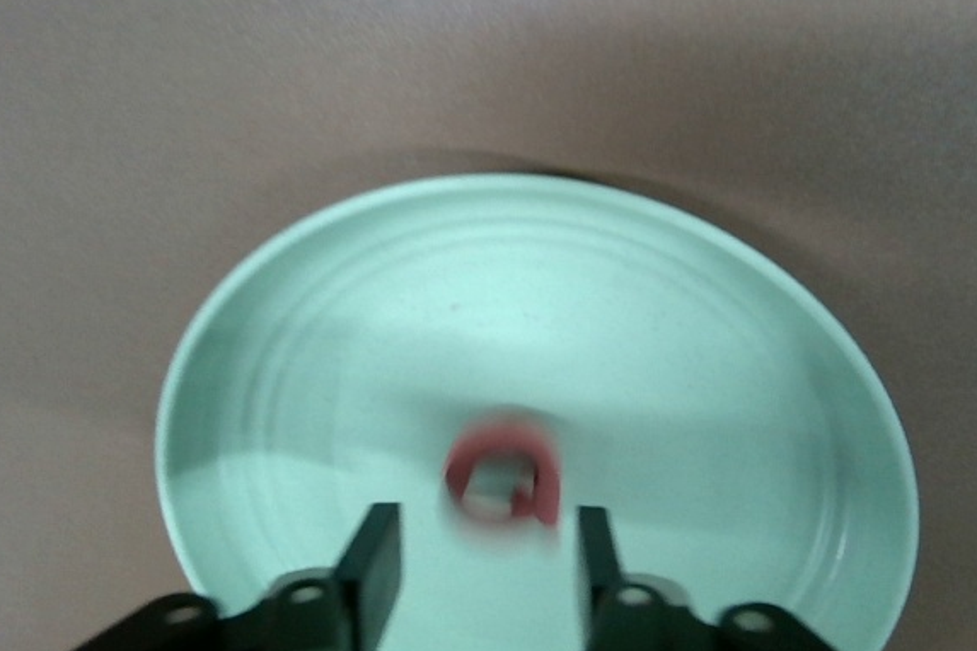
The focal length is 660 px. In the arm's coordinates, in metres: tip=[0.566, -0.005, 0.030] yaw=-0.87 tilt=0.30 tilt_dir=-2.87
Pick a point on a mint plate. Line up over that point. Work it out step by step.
Mint plate: at (694, 288)
Going straight down, the gripper lands at: (509, 475)
Offset right in the picture ≈ 0.049 m
Offset up in the picture ≈ 0.064 m
Picture right, in the arm's axes = (cos(yaw), sin(yaw)) = (cos(-0.87), sin(-0.87)) = (0.645, -0.764)
Picture up, in the arm's axes = (-sin(yaw), cos(yaw)) = (0.764, 0.645)
Move = offset right * picture right + offset up * picture up = 0.049 * (0.645, -0.764) + 0.064 * (0.764, 0.645) = (0.081, 0.004) m
Goal = tip + move = (0.566, -0.005) + (0.081, 0.004) = (0.647, -0.001) m
Distance to move = sqrt(0.081^2 + 0.004^2) = 0.081 m
Lined up to begin with (within 0.02 m)? 0.081 >= 0.02, so no
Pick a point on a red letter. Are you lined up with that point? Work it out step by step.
Red letter: at (508, 474)
Going straight down, the gripper lands at: (509, 475)
Offset right in the picture ≈ 0.005 m
Offset up in the picture ≈ 0.020 m
Picture right, in the arm's axes = (cos(yaw), sin(yaw)) = (cos(-0.87), sin(-0.87)) = (0.645, -0.764)
Picture up, in the arm's axes = (-sin(yaw), cos(yaw)) = (0.764, 0.645)
Move = offset right * picture right + offset up * picture up = 0.005 * (0.645, -0.764) + 0.020 * (0.764, 0.645) = (0.019, 0.009) m
Goal = tip + move = (0.566, -0.005) + (0.019, 0.009) = (0.585, 0.004) m
Distance to move = sqrt(0.019^2 + 0.009^2) = 0.021 m
Lined up (within 0.02 m)? 0.021 >= 0.02, so no
